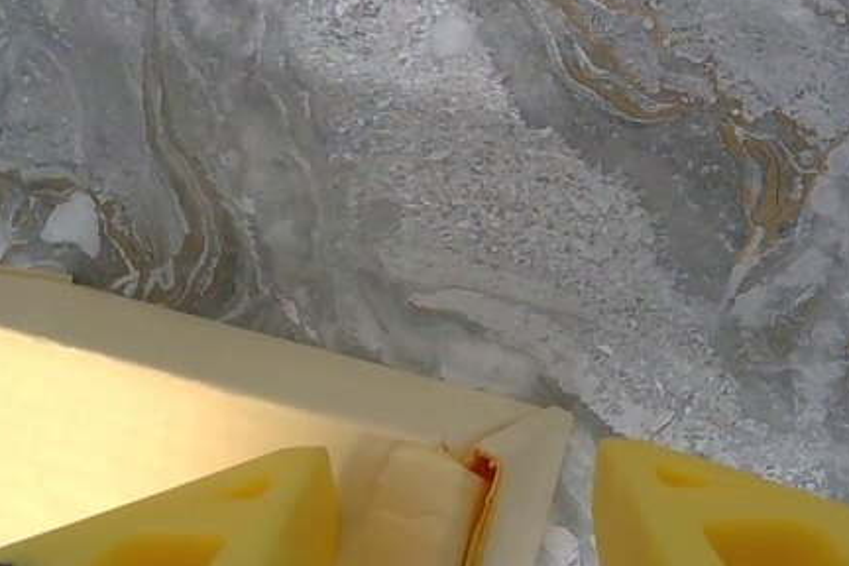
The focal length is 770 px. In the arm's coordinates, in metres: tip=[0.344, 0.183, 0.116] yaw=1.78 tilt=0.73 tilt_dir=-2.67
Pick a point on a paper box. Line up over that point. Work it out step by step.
Paper box: pixel (4, 405)
Where the gripper would land: (463, 480)
Offset right in the image ≈ -0.070 m
Offset up in the image ≈ 0.010 m
Image right, in the arm's axes = (cos(yaw), sin(yaw)) = (cos(1.78), sin(1.78)) = (-0.208, 0.978)
Image up, in the arm's axes = (-sin(yaw), cos(yaw)) = (-0.978, -0.208)
Move = offset right × image right + offset up × image up = -0.070 × (-0.208, 0.978) + 0.010 × (-0.978, -0.208) = (0.005, -0.071) m
New position = tip + move = (0.344, 0.183) + (0.005, -0.071) = (0.349, 0.112) m
Length of the move = √(0.005² + (-0.071)²) = 0.071 m
Already lined up (within 0.02 m)? 0.071 ≥ 0.02, so no
